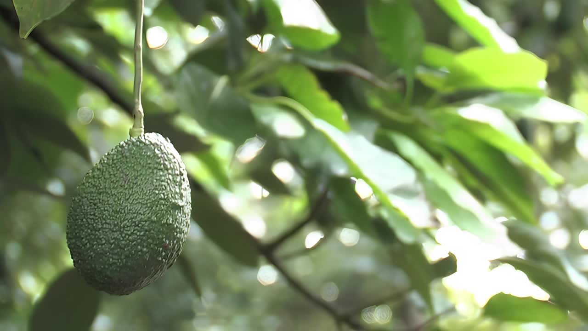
Please tell me the depth of the avocado at (130, 215) as seen from the camera. (Unit: cm) Round it. Say it as you would aloud.
=> Fifty-five centimetres.
In this picture, how far from the camera is the green leaf at (367, 167), in cm? Round it. Say it as you would aloud.
=> Sixty-three centimetres.
Is it the spot at pixel (431, 180) or the thin twig at (307, 291) that's farther from the camera?
=> The thin twig at (307, 291).
Any idea how far the green leaf at (367, 167) is from the avocado at (130, 215), in cm? Round it. Say it as you would aloud.
=> Eighteen centimetres.
More than 91 centimetres between the camera and the spot at pixel (383, 178)? Reply YES or NO.
=> NO.
I'm checking: the tree branch at (300, 224) further than 200 centimetres from the camera? Reply YES or NO.
=> NO.
Is the spot at pixel (44, 5) more than 28 centimetres from where the picture was taken? Reply YES or NO.
=> YES.
